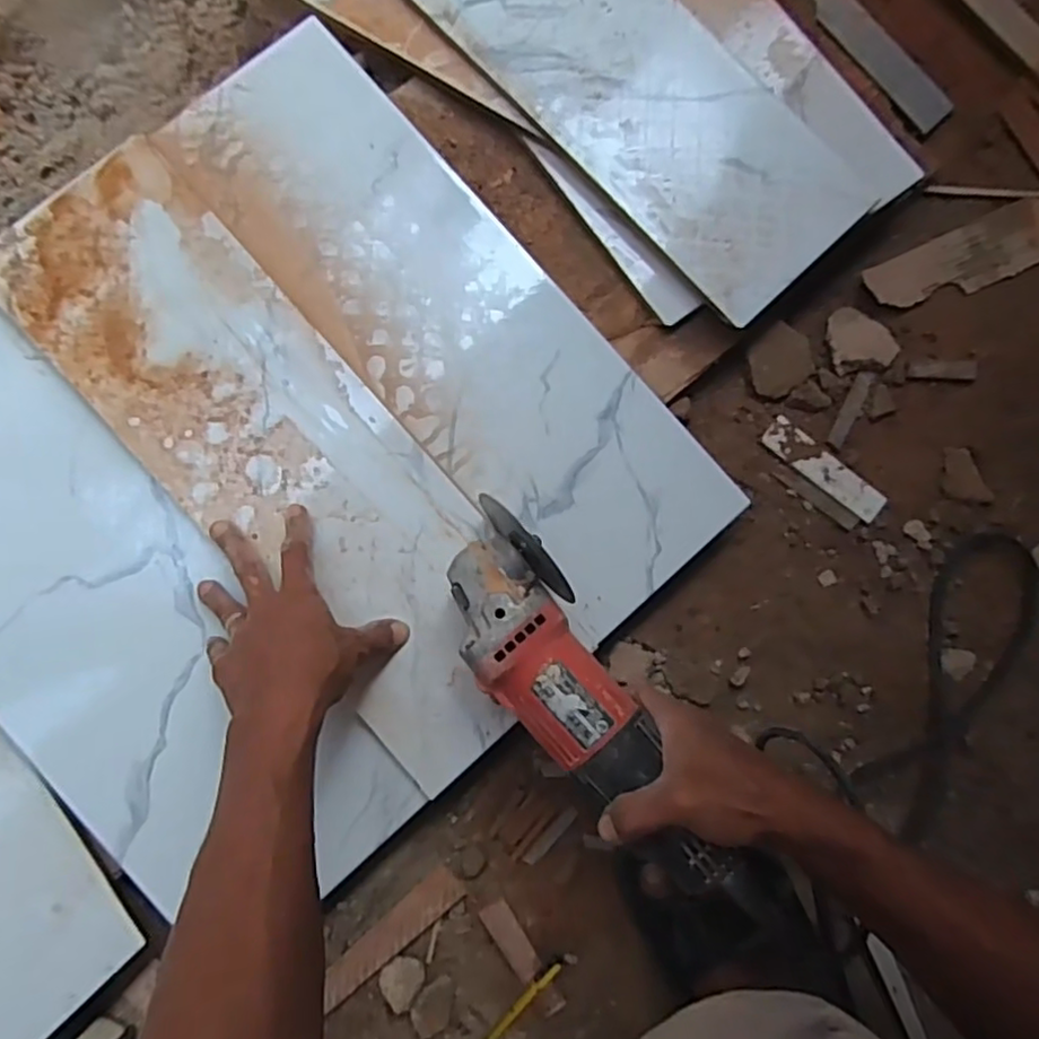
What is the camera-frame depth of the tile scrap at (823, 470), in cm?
57.7
